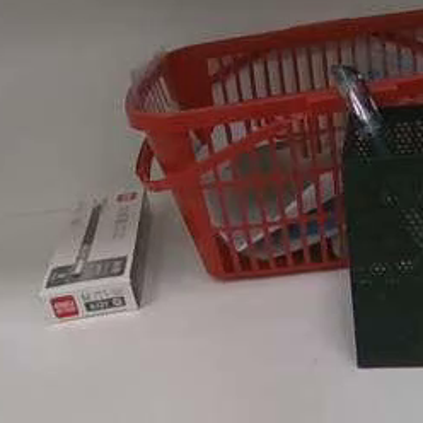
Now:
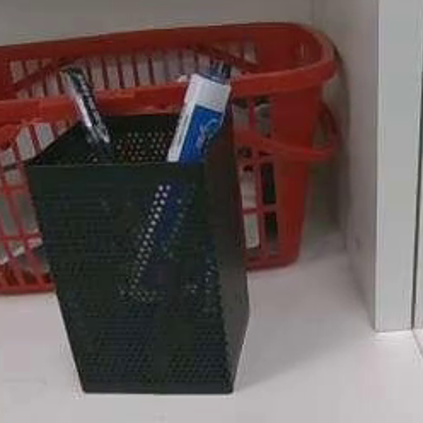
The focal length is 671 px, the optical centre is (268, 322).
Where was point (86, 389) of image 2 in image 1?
[361, 364]
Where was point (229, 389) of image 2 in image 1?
out of view
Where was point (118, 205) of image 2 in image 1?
out of view
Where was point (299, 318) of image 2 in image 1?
out of view
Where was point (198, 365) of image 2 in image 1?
out of view
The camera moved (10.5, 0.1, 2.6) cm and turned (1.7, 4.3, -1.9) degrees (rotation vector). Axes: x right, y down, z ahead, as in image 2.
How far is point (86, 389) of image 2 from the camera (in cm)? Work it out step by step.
Match in image 1: (361, 364)
Lens distortion: small
Corrected for the turn = (361, 364) rotated by (-1.7, -4.3, 1.9) degrees = (309, 386)
Parallax in x = 309 − 86 = 223 px
Pixels from centre = 309 − 268 = 41 px
Depth = (focal length × move right − pixels from centre × move ahead) ÷ parallax = (671 × 10.5 − 41 × 2.6) ÷ 223 = (7045.5 − 106.6) ÷ 223 = 6938.9 ÷ 223 = 31.1 cm
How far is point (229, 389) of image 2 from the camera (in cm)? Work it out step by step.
Match in image 1: out of view, so can't triangulate
Estimated depth ≈ 30.2 cm
